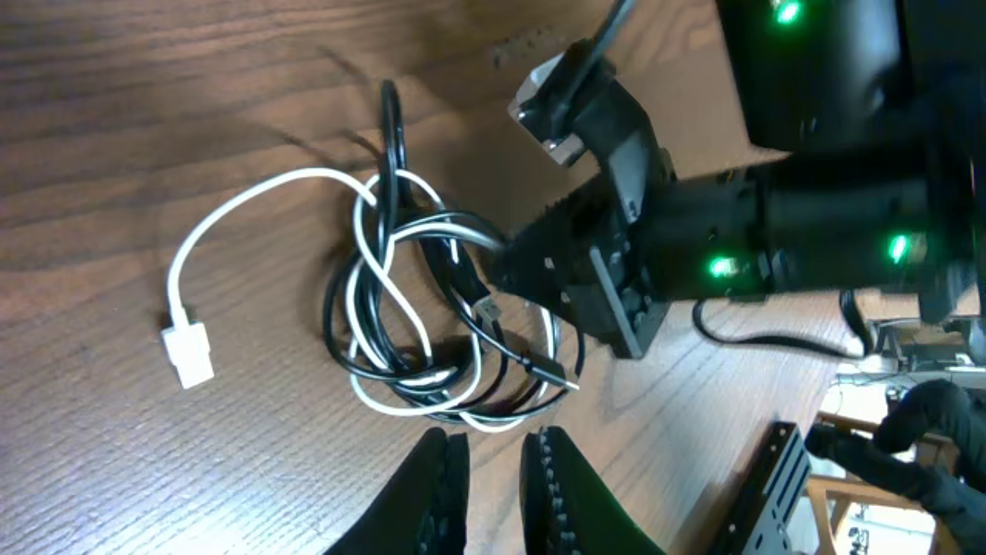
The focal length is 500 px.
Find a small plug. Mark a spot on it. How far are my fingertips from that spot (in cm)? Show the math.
Where the fingertips would meet: pixel (491, 455), depth ≈ 9.5 cm
Small plug: pixel (187, 339), depth ≈ 20.2 cm
Ahead = object depth − fingertip depth = 20.2 − 9.5 = 10.7 cm
Right of the fingertips ≈ -12.5 cm
Down from the fingertips ≈ -0.9 cm
Straight-line distance = √(ahead² + right² + down²) = √(10.7² + (-12.5)² + (-0.9)²) = 16.5 cm
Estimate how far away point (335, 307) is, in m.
0.24
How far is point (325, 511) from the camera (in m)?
0.23
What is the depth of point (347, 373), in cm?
24.6
